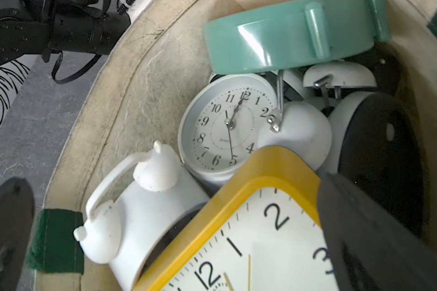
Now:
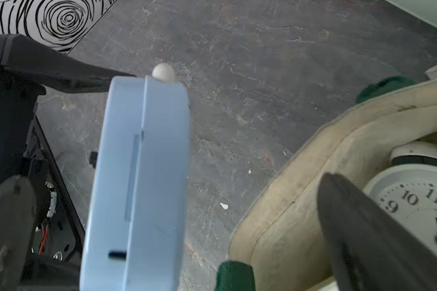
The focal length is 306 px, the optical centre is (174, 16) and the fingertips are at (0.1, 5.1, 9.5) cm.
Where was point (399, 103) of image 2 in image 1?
[150, 31]
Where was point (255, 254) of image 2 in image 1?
[85, 201]
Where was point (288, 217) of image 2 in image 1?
[112, 160]
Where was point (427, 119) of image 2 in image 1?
[186, 38]
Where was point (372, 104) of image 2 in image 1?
[128, 39]
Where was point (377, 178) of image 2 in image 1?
[191, 105]
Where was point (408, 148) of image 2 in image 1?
[211, 73]
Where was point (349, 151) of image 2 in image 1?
[151, 89]
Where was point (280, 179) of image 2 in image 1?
[80, 126]
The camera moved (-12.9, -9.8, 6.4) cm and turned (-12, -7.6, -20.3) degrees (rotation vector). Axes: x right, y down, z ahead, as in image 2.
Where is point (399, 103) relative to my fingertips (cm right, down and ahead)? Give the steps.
In image 1: (150, 31)
Lens distortion: small
Corrected for the turn = (150, 31) rotated by (12, 7.6, 20.3) degrees = (198, -34)
Disparity in x = 198 - 399 = -201 px
Pixels from centre = 198 - 174 = 24 px
Depth = (focal length × move right - pixels from centre × move ahead) / disparity = (306 × (-12.9) - 24 × 6.4) / (-201) = (-3947.4 - 153.6) / (-201) = -4101 / (-201) = 20.4 cm
Right of the camera ≈ 15.1 cm
Down from the camera ≈ 5.4 cm
Offset = (right, down, depth) - fingertips = (15.1, 5.4, 20.4) - (0.1, 5.1, 9.5) = (15.0, 0.3, 10.9) cm
Would the fingertips close on that exact spot? no
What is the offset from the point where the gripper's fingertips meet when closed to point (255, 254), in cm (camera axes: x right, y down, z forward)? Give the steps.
In image 1: (85, 201)
Lens distortion: small
Corrected for the turn = (85, 201) rotated by (12, 7.6, 20.3) degrees = (92, 89)
Disparity in y = 89 - 254 = -165 px
Pixels from centre = 89 - 16 = 73 px
Depth = (focal length × move down - pixels from centre × move ahead) / disparity = (306 × (-9.8) - 73 × 6.4) / (-165) = (-2998.8 - 467.2) / (-165) = -3466 / (-165) = 21.0 cm
Right of the camera ≈ 5.6 cm
Down from the camera ≈ 15.2 cm
Offset = (right, down, depth) - fingertips = (5.6, 15.2, 21.0) - (0.1, 5.1, 9.5) = (5.5, 10.1, 11.5) cm
Would the fingertips close on that exact spot? no
